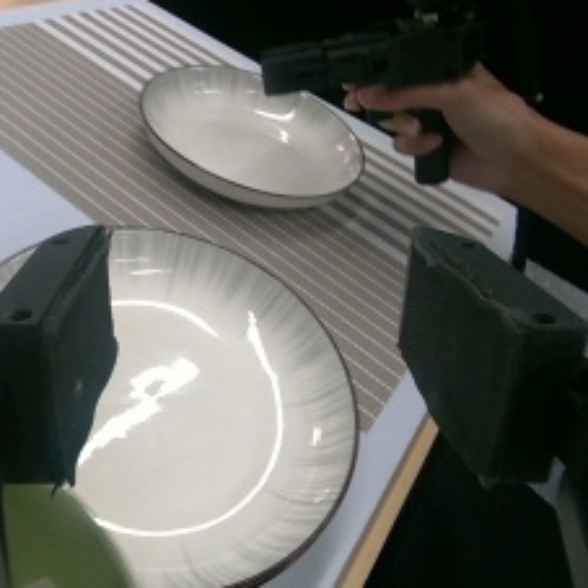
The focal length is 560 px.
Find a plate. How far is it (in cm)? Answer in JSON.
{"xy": [265, 148], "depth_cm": 46.9}
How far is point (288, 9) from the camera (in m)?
1.356
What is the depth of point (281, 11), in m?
1.373
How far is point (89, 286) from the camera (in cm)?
9.1
